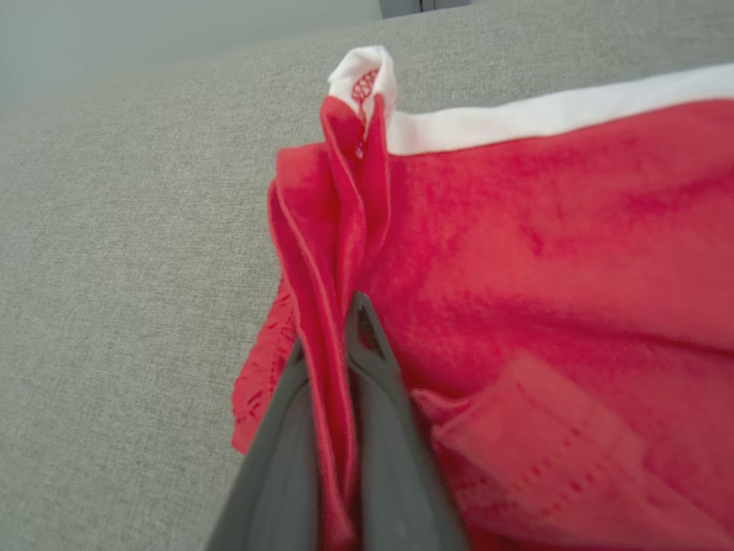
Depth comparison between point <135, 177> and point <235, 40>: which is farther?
point <235, 40>

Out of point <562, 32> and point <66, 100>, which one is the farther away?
point <66, 100>

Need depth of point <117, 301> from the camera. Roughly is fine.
roughly 18 cm

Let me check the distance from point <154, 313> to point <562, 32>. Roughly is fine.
roughly 25 cm

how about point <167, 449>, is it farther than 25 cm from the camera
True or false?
false

